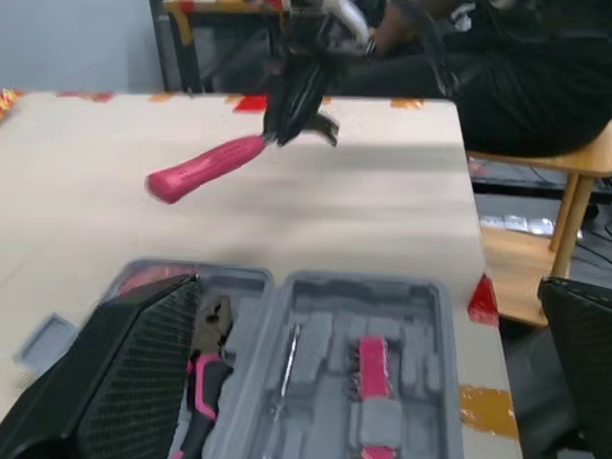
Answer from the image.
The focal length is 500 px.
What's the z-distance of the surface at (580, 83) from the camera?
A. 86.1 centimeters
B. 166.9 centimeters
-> A.
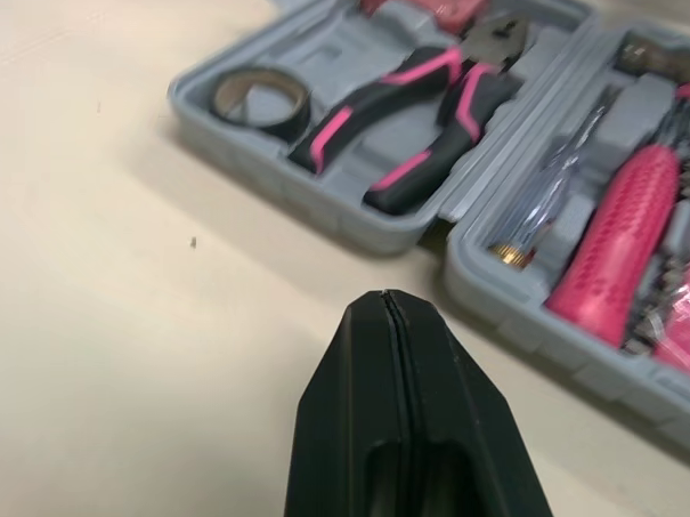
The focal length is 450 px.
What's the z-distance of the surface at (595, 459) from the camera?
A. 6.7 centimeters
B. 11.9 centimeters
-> B.
